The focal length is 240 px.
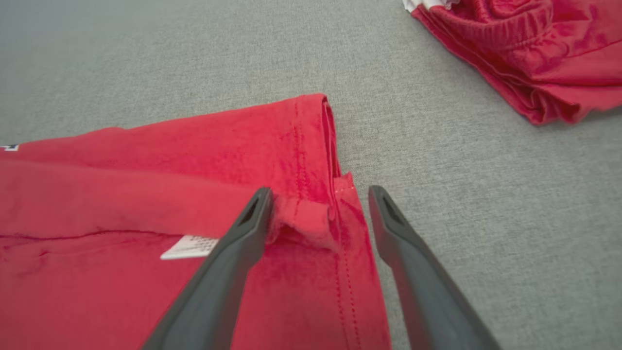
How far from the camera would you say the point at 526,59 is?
12.7cm

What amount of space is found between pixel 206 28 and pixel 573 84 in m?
0.279

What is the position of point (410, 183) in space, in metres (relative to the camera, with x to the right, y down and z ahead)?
(0.056, 0.005, 0.133)

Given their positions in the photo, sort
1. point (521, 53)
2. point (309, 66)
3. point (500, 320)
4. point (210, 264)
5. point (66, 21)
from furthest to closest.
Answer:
point (66, 21), point (309, 66), point (521, 53), point (500, 320), point (210, 264)

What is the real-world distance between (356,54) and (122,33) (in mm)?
241

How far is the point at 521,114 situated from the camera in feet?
0.483

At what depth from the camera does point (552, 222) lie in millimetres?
119

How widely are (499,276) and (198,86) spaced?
222 mm

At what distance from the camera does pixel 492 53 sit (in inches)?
5.76

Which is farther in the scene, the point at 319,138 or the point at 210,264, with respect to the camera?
the point at 319,138

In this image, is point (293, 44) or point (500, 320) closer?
point (500, 320)

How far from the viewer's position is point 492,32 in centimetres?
13.1

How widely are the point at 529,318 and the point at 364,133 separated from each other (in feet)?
0.401

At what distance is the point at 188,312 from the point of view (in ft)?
0.188

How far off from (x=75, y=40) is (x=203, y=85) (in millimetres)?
203

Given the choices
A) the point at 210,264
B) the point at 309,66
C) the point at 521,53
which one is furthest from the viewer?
the point at 309,66

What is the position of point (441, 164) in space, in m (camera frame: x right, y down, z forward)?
(0.075, -0.005, 0.136)

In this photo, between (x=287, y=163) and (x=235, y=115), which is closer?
(x=287, y=163)

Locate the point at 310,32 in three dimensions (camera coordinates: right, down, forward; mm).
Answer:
(0, -120, 202)

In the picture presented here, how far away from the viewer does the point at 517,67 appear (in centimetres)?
13.7

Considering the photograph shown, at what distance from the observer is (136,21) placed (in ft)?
0.815

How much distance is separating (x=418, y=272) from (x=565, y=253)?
10.7 cm

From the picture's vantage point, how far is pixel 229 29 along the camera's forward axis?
0.215 m
